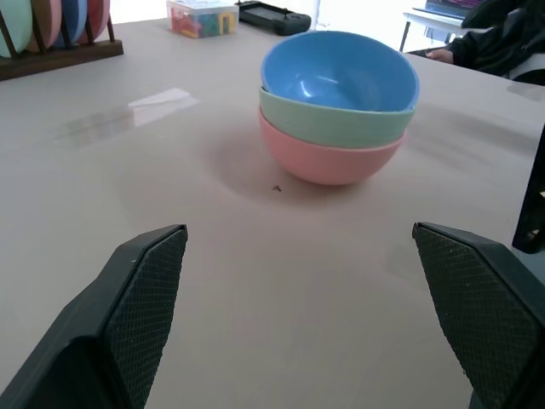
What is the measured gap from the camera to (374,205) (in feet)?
0.93

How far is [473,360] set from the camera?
74mm

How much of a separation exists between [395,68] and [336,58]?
2.35 inches

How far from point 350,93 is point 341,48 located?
0.137 ft

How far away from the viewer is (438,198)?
0.986 ft

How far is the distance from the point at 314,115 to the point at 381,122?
1.79 inches

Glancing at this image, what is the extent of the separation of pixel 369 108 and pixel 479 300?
0.28 meters

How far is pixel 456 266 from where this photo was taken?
0.265 feet

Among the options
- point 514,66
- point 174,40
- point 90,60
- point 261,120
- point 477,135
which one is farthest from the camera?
point 514,66

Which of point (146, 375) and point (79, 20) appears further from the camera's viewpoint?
point (79, 20)

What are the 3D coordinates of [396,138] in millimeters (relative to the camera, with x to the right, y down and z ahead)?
(93, -52, 253)

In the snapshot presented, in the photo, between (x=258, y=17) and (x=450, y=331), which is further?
(x=258, y=17)

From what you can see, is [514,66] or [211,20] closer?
[211,20]

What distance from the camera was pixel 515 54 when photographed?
867 mm

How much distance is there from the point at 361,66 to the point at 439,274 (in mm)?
277

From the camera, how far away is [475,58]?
36.14 inches

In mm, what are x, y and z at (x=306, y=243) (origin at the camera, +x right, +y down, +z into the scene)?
(25, 26, 243)

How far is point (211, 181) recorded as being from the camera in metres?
0.29

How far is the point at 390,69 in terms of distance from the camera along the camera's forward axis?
0.976ft

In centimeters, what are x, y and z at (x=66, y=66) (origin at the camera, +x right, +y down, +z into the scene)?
(-30.8, -21.1, 50.0)

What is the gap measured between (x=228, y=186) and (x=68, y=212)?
124 millimetres

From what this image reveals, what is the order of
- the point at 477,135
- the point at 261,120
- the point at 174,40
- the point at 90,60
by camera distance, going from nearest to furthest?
the point at 261,120 < the point at 477,135 < the point at 90,60 < the point at 174,40

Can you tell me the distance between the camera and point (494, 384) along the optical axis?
0.219ft
